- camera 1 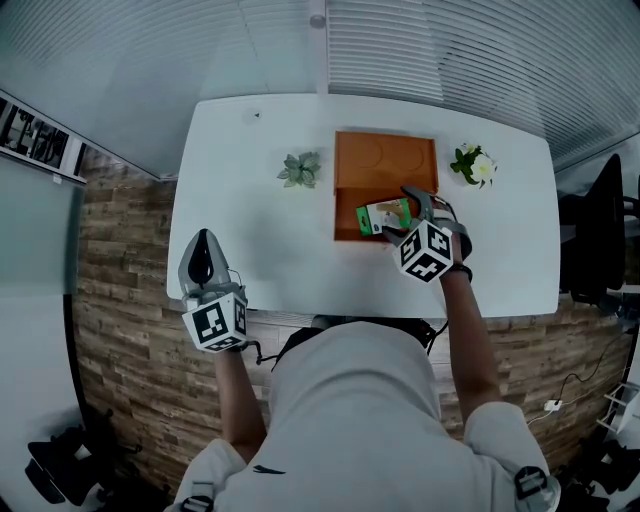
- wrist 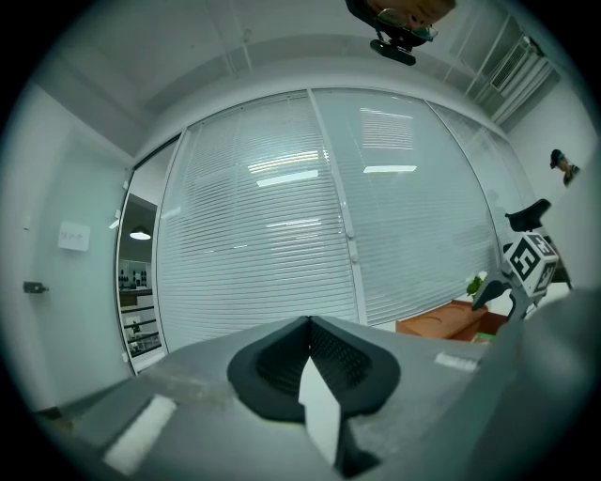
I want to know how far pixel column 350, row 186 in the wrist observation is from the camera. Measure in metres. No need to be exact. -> About 0.60 metres
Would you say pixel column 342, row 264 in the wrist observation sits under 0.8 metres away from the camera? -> Yes
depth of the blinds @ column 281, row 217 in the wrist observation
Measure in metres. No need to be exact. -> About 0.61 metres
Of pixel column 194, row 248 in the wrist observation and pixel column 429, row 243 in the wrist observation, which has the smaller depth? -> Pixel column 429, row 243 in the wrist observation
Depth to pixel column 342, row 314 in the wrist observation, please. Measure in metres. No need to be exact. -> About 0.51 metres
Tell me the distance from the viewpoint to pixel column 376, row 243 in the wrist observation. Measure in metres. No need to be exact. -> About 0.55 metres
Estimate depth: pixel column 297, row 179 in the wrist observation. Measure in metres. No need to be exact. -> About 0.63 metres
